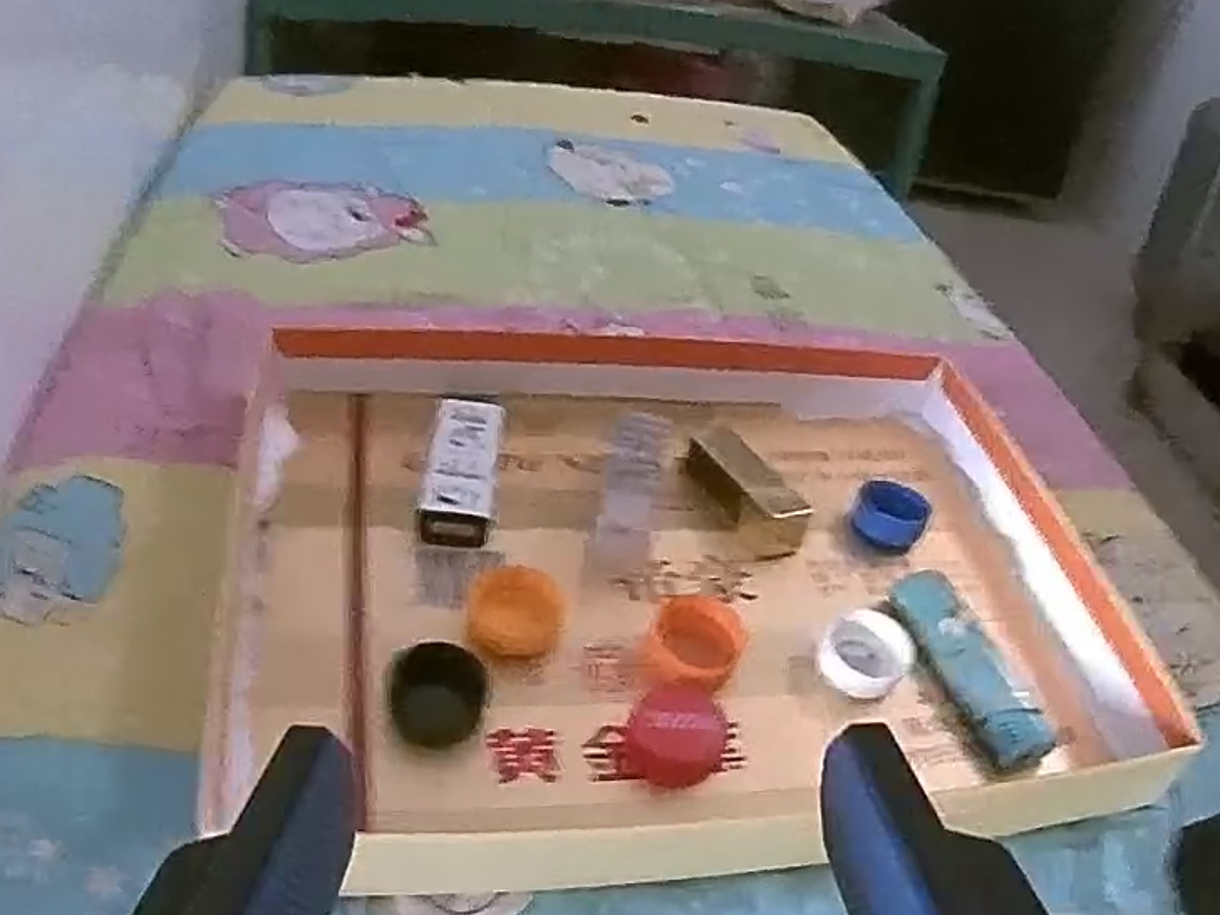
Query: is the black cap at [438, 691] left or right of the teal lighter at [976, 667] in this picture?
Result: Left.
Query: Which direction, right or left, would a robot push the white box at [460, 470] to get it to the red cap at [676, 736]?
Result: Right.
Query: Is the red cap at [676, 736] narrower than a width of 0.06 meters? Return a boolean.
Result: True
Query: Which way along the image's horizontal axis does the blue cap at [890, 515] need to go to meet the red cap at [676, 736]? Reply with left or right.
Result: Left.
